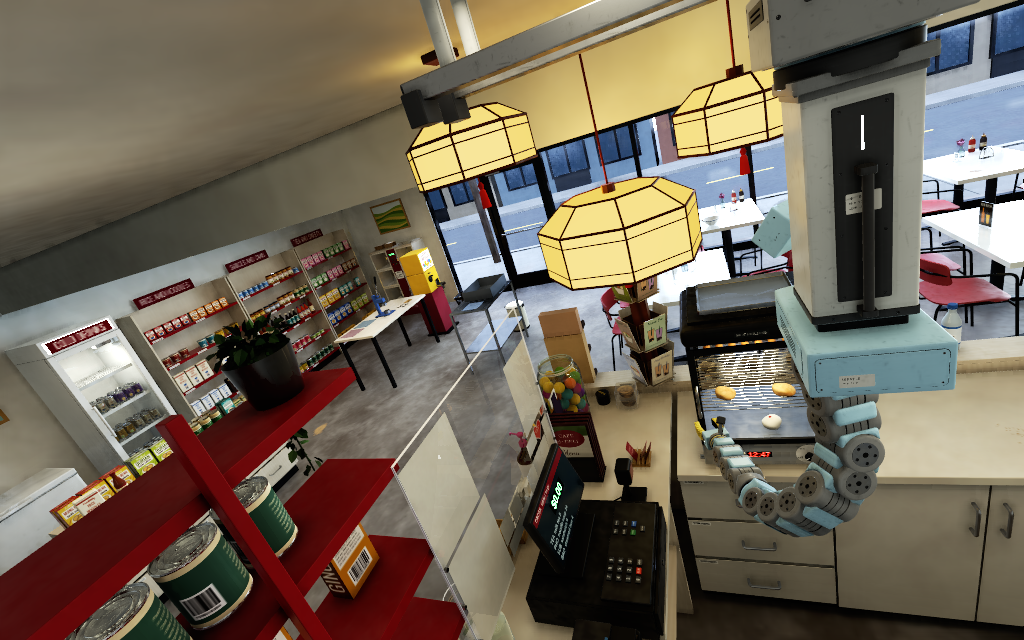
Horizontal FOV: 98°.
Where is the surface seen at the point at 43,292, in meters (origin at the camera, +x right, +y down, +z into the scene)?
(-3.945, -0.232, 3.758)

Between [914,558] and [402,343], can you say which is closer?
[914,558]

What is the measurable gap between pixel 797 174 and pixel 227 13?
97.4 cm

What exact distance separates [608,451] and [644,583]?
79.6 cm

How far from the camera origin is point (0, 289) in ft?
12.991

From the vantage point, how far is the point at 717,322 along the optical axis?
5.331 ft

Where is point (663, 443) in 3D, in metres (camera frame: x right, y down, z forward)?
(0.704, 0.574, 2.074)

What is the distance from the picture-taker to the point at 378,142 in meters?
2.200

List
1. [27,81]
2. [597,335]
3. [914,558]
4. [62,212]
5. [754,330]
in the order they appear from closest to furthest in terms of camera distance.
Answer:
[27,81] → [754,330] → [914,558] → [62,212] → [597,335]

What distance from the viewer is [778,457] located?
5.774 feet

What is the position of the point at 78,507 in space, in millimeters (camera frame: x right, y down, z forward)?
(-2883, 1247, 2968)

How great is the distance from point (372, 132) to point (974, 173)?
5678 millimetres

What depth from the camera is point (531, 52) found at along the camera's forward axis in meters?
0.740

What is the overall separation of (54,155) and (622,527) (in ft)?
6.585

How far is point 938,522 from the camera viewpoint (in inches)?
63.97

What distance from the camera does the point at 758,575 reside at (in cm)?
200.4

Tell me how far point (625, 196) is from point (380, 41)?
84.4 centimetres

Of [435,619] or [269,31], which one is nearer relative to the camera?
[269,31]

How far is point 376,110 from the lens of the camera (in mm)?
2053

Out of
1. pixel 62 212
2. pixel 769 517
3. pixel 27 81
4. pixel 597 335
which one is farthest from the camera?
pixel 597 335

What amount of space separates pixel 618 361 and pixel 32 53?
440.4 cm

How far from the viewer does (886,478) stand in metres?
1.594

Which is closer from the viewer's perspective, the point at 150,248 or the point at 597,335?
the point at 150,248
